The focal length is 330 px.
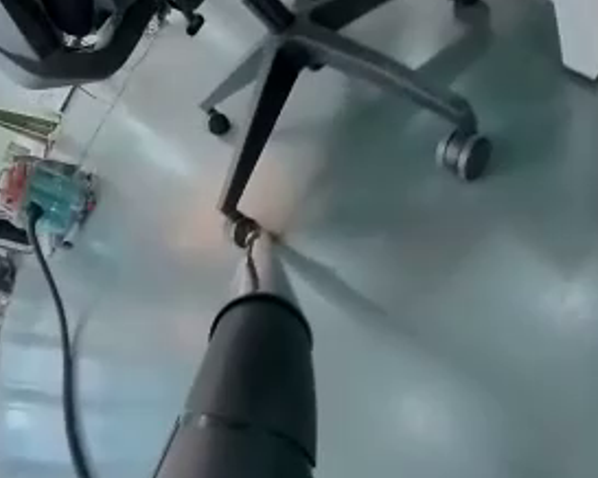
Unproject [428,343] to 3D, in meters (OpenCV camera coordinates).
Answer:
(0.165, 0.120, 0.411)

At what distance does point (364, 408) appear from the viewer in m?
0.408

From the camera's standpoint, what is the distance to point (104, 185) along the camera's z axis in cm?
147.7

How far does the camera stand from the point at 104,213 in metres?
1.310

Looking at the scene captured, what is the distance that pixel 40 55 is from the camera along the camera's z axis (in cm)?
30.7

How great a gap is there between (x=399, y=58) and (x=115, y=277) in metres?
0.989

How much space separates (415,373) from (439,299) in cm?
9.7

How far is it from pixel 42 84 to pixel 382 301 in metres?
0.521

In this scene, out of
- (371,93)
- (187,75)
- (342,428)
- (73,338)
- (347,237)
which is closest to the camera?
(342,428)

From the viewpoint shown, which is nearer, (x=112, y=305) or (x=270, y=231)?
(x=270, y=231)

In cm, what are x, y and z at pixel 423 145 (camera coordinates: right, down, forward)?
(19.2, -14.4, 54.2)

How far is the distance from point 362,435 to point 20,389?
208.0 centimetres

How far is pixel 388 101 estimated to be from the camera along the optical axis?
2.032 ft

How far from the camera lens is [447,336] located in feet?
1.319

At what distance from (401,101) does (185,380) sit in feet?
2.162

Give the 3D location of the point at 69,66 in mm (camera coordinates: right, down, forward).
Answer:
(-255, -230, 340)

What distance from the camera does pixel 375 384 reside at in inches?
16.42

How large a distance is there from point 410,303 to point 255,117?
383mm

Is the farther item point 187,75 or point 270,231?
point 187,75

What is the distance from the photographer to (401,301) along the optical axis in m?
0.453

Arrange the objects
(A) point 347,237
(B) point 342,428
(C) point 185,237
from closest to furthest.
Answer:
(B) point 342,428 < (A) point 347,237 < (C) point 185,237

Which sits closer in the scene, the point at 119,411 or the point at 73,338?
the point at 119,411

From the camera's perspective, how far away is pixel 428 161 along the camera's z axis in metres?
0.526
